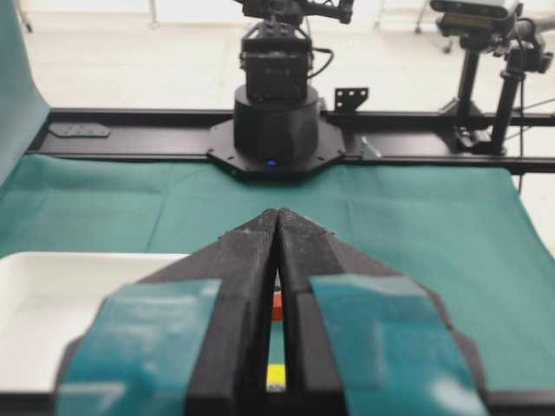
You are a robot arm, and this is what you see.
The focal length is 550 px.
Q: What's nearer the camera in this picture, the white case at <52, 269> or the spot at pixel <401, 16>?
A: The white case at <52, 269>.
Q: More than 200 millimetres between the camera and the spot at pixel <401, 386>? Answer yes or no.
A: No.
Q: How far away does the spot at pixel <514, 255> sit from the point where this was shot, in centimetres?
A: Approximately 64.7 centimetres.
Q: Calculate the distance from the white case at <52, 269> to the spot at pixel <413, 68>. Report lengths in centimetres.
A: Approximately 311.2 centimetres.
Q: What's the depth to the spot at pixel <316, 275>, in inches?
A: Approximately 4.3 inches.
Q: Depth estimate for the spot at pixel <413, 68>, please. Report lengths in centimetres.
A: Approximately 334.4 centimetres.
